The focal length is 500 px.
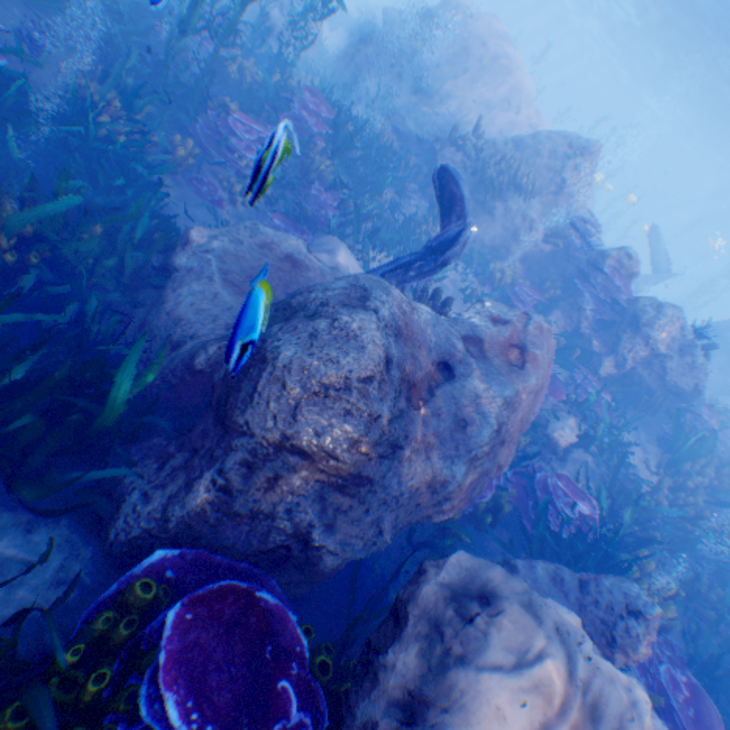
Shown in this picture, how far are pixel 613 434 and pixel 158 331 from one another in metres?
9.38

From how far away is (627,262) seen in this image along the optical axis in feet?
37.6

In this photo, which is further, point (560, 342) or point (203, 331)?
point (560, 342)

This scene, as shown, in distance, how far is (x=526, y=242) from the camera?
40.8 feet

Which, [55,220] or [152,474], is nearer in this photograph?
[152,474]

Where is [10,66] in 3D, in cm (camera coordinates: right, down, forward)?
(-479, -406, 694)

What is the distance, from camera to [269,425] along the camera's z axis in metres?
4.13

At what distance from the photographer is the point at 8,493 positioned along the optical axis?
3.86 m

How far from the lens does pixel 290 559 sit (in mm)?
4419

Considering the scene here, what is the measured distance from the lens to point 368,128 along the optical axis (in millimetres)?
13467

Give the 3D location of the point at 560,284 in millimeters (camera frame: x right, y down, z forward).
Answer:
(4863, -1995, 12045)

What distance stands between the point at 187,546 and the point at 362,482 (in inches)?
60.2

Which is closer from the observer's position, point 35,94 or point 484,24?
point 35,94

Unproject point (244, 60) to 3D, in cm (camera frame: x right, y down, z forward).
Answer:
(-294, -751, 1226)

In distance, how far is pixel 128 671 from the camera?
323cm

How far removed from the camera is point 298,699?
322cm

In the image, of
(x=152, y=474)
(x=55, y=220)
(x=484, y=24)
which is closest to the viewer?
(x=152, y=474)

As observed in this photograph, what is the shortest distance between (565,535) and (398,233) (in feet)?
25.1

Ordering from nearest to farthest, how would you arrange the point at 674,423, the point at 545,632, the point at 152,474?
1. the point at 545,632
2. the point at 152,474
3. the point at 674,423

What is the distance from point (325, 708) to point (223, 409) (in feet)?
7.69

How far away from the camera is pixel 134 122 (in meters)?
7.94

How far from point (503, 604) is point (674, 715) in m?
5.26

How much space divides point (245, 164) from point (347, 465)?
290 inches
